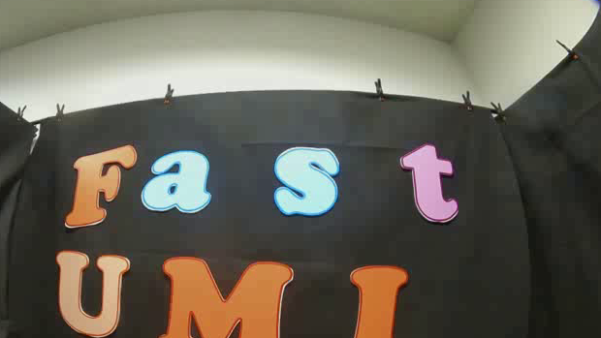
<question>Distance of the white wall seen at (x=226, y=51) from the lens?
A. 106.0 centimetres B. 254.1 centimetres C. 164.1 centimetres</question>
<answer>C.</answer>
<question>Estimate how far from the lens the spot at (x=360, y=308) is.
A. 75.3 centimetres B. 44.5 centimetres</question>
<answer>A.</answer>
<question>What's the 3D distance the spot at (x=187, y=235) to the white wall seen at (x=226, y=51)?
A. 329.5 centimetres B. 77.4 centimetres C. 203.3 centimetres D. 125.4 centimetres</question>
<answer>D.</answer>
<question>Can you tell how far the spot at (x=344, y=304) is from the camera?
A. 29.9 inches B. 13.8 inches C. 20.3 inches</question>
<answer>A.</answer>
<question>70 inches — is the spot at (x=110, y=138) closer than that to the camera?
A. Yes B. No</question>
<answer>A.</answer>
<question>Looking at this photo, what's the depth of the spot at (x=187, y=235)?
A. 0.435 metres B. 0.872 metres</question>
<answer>B.</answer>
